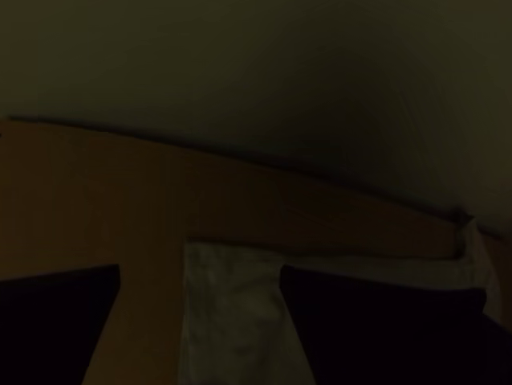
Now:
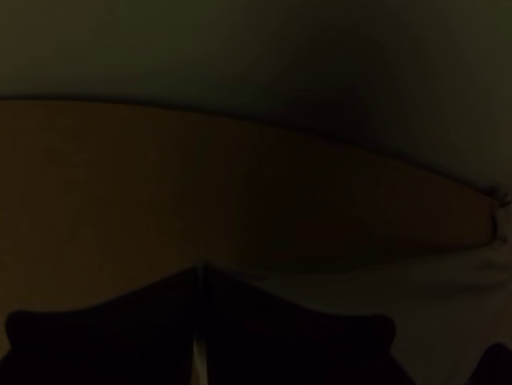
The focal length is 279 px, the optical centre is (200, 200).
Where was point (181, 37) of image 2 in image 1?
[184, 90]
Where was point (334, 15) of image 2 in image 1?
[299, 77]
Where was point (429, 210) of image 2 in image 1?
[385, 233]
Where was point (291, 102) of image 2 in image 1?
[267, 143]
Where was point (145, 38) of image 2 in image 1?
[157, 89]
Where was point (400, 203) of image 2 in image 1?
[356, 226]
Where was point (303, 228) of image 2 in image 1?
[268, 240]
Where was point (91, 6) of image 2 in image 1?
[118, 60]
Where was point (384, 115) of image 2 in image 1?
[346, 153]
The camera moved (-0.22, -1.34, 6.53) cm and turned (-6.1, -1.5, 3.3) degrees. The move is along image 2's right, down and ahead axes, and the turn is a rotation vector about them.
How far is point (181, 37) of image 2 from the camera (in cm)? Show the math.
In image 1: (184, 90)
Lens distortion: too large to triangulate
Depth ≈ 17.3 cm
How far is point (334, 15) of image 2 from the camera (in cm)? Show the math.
In image 1: (299, 77)
Lens distortion: too large to triangulate
Depth ≈ 13.8 cm
